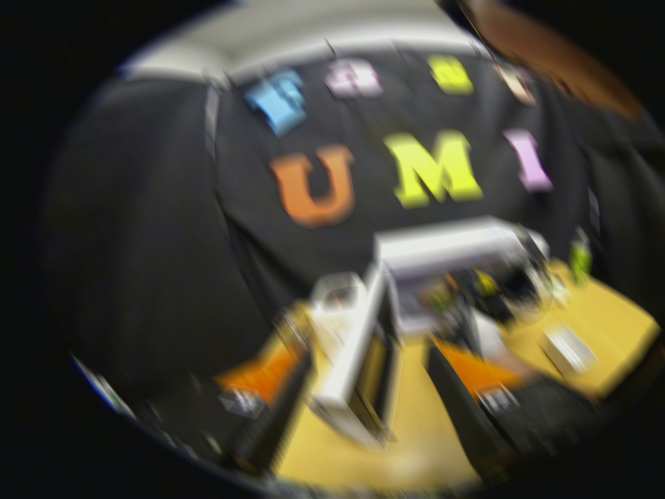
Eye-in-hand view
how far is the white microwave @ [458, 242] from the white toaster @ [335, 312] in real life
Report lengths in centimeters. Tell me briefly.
Looks like 31 centimeters.
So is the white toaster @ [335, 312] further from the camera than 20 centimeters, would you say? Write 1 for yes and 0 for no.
1
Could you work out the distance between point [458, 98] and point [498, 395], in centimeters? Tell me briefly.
Estimated: 103 centimeters.
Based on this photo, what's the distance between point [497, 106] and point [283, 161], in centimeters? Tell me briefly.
Close to 94 centimeters.
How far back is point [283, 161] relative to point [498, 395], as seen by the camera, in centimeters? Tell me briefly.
Just about 70 centimeters.
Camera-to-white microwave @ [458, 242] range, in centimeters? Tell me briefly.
I'd say 43 centimeters.
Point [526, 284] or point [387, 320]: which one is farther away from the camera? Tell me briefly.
Point [387, 320].
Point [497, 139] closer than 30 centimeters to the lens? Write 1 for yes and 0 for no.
0
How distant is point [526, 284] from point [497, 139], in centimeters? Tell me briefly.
Looks like 74 centimeters.
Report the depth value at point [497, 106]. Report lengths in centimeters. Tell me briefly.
Point [497, 106] sits about 54 centimeters away.
